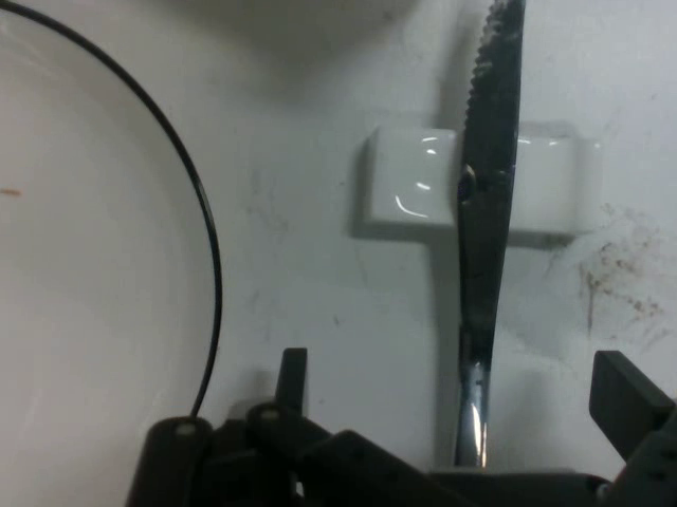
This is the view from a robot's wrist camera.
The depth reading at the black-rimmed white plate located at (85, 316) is 0.21m.
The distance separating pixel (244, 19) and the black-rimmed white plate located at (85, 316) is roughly 0.11m.
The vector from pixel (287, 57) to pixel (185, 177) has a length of 0.05m.
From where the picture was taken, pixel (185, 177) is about 0.21m away.
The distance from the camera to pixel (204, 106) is 0.21m.
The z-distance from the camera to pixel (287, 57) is 0.21m.
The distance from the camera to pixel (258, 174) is 0.21m.
